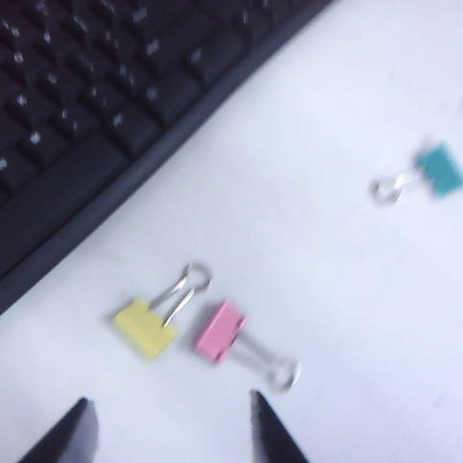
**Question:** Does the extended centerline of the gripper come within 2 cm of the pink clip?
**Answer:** no

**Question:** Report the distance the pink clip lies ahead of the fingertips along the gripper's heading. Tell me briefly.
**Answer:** It's 8.5 cm.

